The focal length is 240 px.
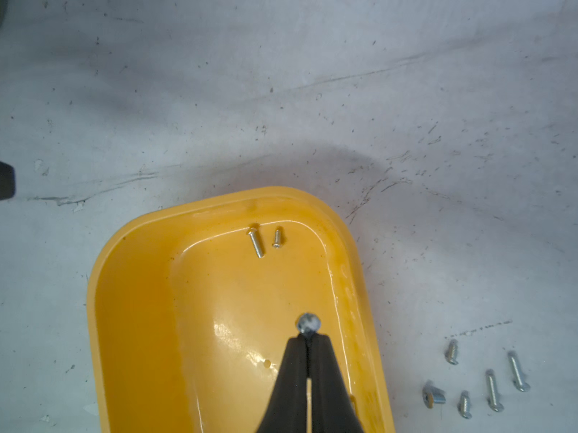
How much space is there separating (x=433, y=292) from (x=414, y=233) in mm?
48

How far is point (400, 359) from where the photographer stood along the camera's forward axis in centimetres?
19.4

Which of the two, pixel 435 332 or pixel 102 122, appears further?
pixel 102 122

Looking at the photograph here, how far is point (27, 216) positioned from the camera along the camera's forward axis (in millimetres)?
237

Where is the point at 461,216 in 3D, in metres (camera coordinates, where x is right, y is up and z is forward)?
(0.143, 0.000, 0.191)

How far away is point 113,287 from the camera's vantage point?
0.163 metres

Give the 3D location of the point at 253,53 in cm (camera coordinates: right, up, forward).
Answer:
(-3.0, 13.4, 21.6)

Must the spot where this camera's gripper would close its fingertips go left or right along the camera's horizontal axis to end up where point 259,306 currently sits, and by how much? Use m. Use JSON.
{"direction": "left", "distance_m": 0.032}

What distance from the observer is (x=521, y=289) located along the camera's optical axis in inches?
7.25

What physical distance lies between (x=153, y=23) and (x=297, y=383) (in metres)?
0.290

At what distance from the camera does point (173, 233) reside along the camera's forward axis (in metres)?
0.185

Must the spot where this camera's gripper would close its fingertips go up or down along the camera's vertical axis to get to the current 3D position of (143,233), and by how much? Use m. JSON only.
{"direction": "up", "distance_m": 0.039}

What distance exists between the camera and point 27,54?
243 millimetres

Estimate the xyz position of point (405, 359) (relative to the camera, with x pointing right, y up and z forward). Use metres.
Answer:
(0.095, -0.109, 0.193)

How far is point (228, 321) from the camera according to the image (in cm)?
20.9

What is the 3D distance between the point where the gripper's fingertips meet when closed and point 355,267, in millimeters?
57

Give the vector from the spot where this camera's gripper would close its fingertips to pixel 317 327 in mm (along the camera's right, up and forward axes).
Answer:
(4, 8, 2)

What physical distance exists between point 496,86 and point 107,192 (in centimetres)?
34.6

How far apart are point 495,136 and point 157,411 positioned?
0.330 metres

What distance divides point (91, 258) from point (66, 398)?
115 mm

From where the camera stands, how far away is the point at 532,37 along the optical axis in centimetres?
18.7

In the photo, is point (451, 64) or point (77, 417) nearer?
point (451, 64)

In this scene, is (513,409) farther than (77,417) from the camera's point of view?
No

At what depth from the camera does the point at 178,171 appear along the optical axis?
8.70 inches

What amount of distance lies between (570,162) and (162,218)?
0.310m
